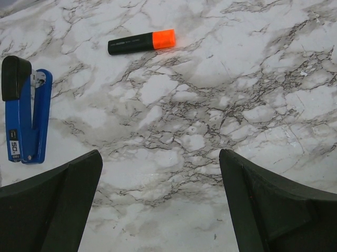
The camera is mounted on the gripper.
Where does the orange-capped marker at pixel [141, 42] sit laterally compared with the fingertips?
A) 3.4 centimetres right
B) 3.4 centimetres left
B
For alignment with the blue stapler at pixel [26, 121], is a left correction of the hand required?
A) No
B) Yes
B
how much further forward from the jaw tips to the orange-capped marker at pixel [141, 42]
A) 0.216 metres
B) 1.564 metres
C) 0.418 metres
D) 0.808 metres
A
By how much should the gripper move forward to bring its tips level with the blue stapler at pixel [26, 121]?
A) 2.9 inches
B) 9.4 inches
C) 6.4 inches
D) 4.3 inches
D
